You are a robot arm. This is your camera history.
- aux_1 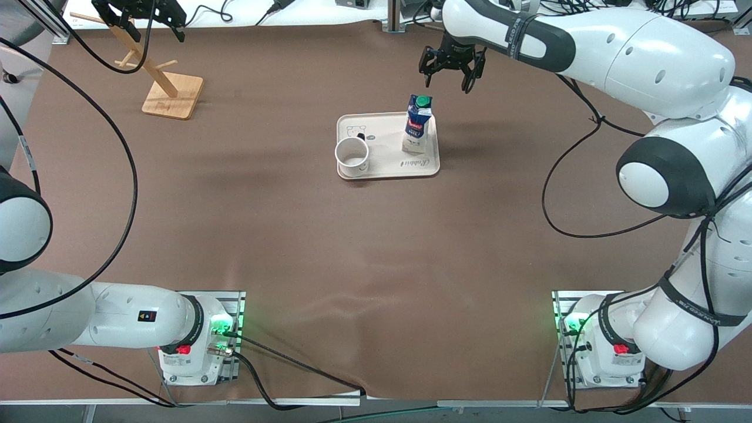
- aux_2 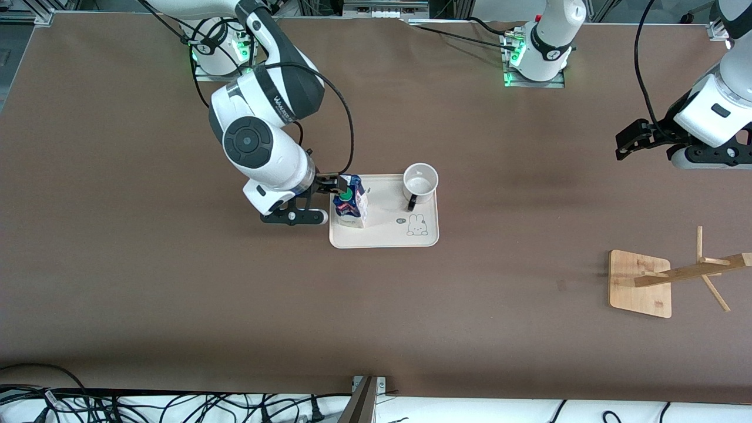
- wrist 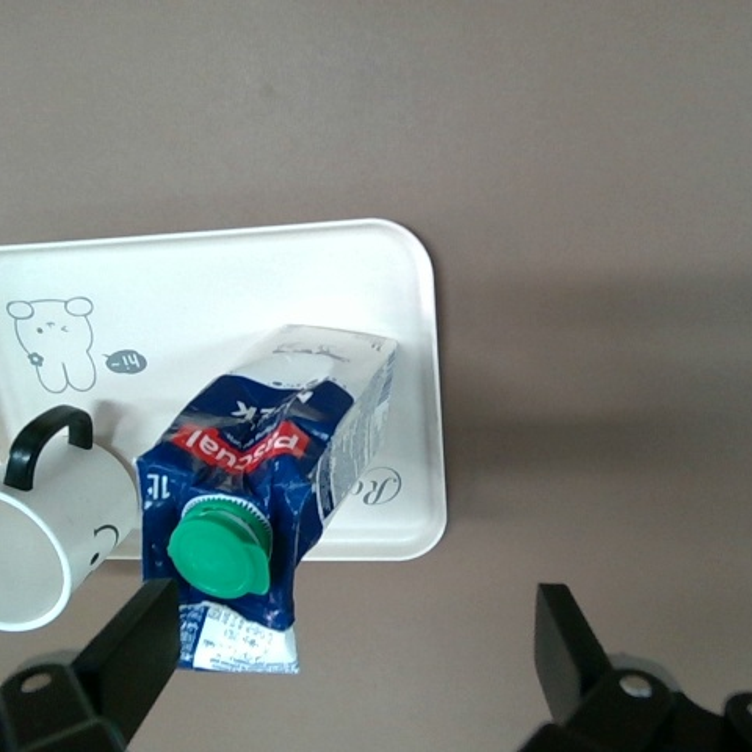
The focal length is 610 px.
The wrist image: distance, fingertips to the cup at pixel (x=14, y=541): 0.330m
